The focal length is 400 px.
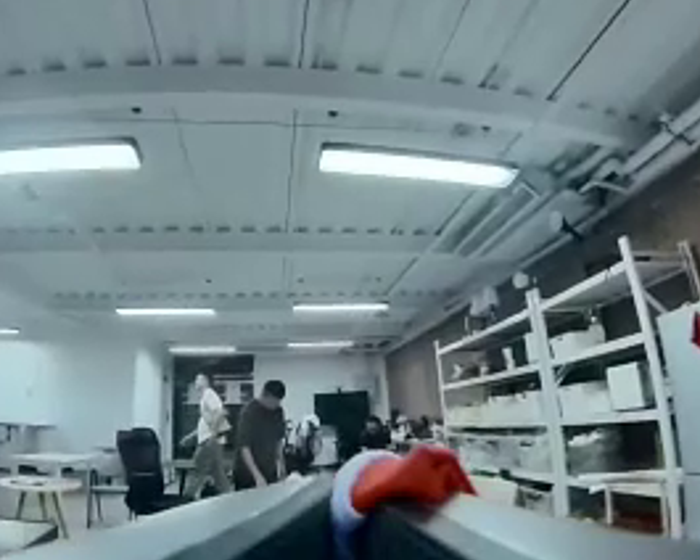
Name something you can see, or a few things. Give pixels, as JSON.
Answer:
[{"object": "cloth", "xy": [392, 487]}]

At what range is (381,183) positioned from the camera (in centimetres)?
315.2

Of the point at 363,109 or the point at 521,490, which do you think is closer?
the point at 363,109

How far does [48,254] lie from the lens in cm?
341.7

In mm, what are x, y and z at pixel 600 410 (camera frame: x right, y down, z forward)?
(1641, 854, 2292)

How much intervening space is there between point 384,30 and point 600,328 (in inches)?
90.07

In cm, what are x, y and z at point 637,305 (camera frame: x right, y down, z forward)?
(164.0, 14.3, 198.8)

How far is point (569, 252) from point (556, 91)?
172.6cm

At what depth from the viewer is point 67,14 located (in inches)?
56.23

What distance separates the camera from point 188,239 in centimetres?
363.7

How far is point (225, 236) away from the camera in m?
3.712

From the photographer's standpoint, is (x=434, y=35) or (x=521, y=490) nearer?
(x=434, y=35)

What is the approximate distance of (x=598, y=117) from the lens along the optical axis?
2.321 metres

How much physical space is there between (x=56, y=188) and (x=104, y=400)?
8.490 feet

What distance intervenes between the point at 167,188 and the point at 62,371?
112.33 inches

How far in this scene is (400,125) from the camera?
8.134ft

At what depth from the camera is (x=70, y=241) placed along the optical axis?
3373 mm

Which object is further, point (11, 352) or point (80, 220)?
point (11, 352)
